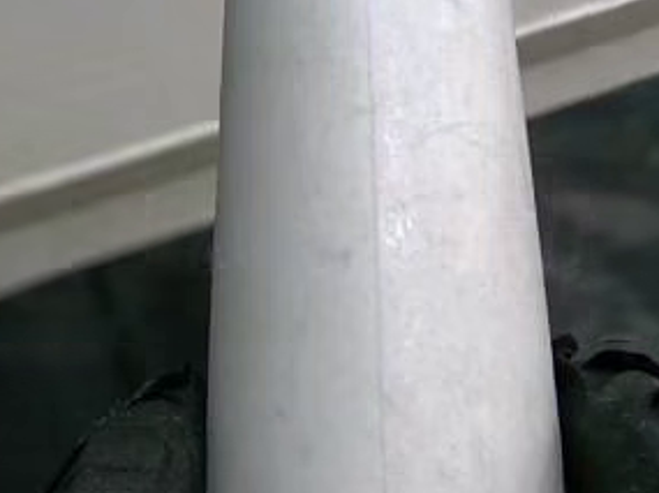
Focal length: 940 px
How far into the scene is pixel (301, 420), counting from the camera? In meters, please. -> 0.077 meters
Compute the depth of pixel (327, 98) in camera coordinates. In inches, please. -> 3.5 inches
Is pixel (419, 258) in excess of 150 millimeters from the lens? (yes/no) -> no
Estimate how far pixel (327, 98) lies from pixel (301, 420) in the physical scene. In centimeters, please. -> 3.0 centimeters
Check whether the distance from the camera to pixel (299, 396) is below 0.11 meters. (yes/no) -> yes
